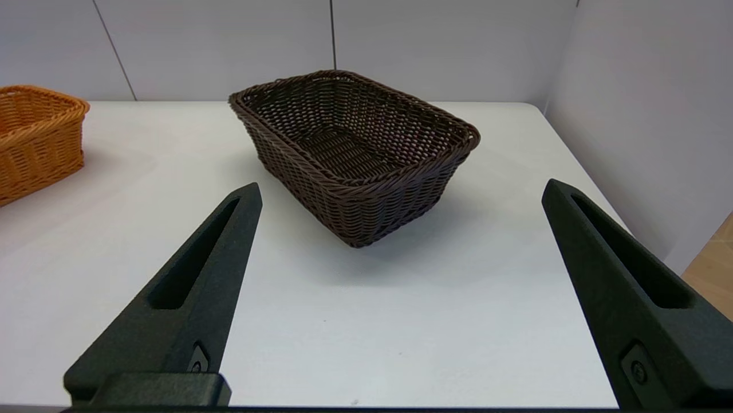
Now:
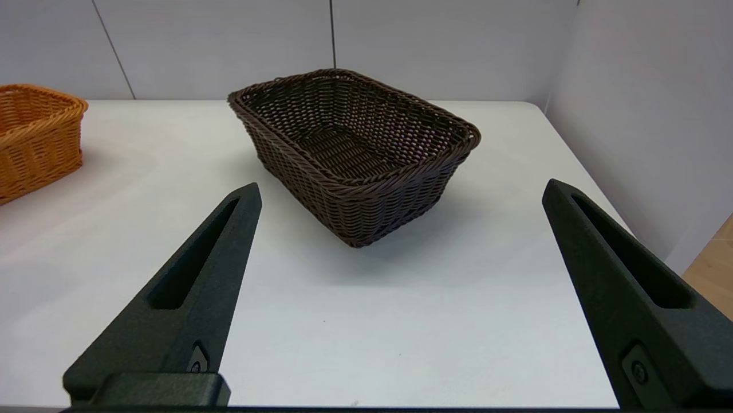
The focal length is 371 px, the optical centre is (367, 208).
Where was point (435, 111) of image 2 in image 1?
[435, 112]
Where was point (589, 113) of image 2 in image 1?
[588, 114]
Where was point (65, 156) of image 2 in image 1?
[67, 157]
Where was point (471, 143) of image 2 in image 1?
[471, 143]
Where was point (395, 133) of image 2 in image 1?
[395, 134]
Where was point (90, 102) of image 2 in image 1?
[92, 103]
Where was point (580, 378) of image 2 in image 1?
[579, 378]
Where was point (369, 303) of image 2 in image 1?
[368, 302]
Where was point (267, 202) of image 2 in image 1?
[267, 203]
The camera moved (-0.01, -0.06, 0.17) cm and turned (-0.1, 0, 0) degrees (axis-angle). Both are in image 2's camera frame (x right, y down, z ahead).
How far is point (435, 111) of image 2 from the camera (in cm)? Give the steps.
Same point in image 1: (435, 112)
Lens distortion: small
With the camera's turn undone = (435, 112) rotated by (0.1, 0, 0) degrees = (435, 111)
Parallax in x = 435 - 435 = 0 px, too small to triangulate
Estimated depth ≈ 43.1 cm
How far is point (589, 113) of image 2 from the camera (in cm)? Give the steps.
Same point in image 1: (588, 114)
Lens distortion: small
With the camera's turn undone = (588, 114) rotated by (0.1, 0, 0) degrees = (588, 113)
Parallax in x = 588 - 589 = -1 px, too small to triangulate
Estimated depth ≈ 53.0 cm
